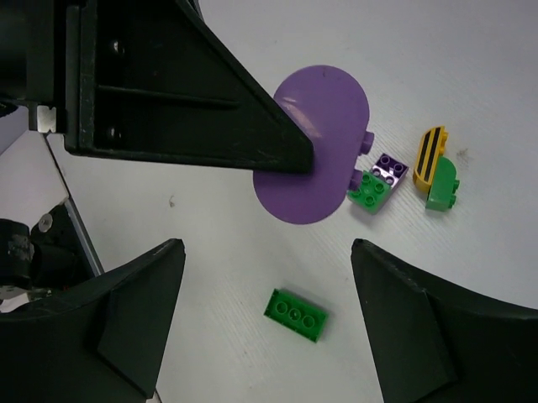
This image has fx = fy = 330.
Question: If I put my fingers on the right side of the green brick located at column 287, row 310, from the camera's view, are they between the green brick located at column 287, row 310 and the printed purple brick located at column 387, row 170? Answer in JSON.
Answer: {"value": "yes"}

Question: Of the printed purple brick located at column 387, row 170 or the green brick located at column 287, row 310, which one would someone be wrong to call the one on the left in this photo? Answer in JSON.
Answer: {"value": "the printed purple brick"}

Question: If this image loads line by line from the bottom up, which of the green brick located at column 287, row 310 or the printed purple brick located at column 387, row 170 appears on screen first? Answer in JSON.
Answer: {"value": "the green brick"}

